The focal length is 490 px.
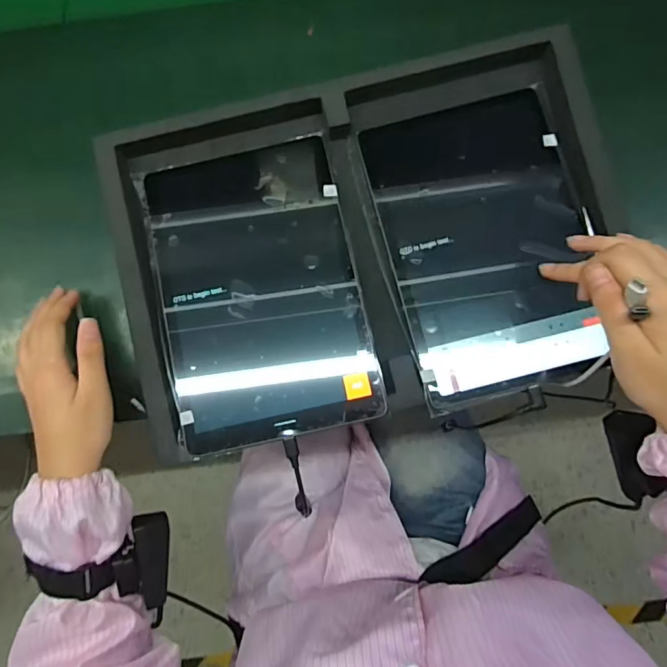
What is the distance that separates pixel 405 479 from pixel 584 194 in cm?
36.5

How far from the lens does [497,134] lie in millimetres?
440

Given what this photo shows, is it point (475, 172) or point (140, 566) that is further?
point (475, 172)

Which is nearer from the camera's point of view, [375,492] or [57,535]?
[57,535]

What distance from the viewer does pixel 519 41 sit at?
0.43m

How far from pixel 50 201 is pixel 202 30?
217 mm

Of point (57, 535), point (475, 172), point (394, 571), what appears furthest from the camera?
point (394, 571)

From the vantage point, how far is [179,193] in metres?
0.44

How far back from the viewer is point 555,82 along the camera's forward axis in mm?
425

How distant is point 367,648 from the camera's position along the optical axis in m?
0.31

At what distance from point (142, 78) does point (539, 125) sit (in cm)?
36.6

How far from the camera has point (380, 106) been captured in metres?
0.43

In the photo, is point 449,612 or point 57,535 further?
point 57,535

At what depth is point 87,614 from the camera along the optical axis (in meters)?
0.37

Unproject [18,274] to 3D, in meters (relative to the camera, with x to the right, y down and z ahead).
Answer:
(-0.300, -0.057, 0.463)

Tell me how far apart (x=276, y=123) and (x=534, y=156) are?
23.4 centimetres

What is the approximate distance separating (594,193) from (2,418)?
0.57 metres

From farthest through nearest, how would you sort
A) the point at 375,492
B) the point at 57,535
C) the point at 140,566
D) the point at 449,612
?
the point at 375,492, the point at 140,566, the point at 57,535, the point at 449,612

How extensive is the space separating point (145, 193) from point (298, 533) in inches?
15.49

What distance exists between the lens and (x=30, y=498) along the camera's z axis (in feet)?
1.20

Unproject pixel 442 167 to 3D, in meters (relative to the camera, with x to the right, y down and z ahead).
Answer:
(0.098, -0.150, 0.437)

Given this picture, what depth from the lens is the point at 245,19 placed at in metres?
0.47

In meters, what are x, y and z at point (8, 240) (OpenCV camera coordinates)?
(-0.311, -0.089, 0.465)
